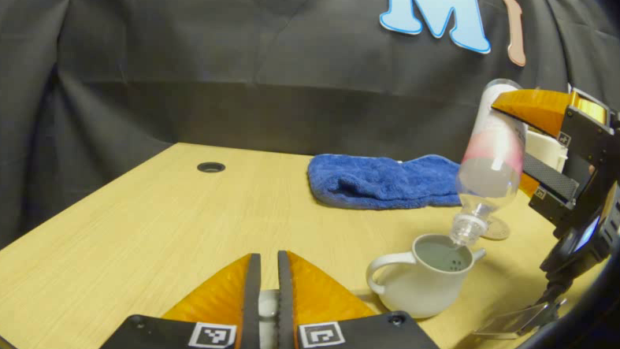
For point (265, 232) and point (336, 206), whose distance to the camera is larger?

point (336, 206)

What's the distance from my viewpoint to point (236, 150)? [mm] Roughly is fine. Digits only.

634

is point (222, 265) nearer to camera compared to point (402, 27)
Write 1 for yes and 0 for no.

1

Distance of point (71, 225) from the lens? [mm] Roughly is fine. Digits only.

205

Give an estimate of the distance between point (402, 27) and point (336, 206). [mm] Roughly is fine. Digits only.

545

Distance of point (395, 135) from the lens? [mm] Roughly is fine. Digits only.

651

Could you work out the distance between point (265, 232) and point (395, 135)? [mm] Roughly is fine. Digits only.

486

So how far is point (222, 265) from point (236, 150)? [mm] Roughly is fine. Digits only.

452

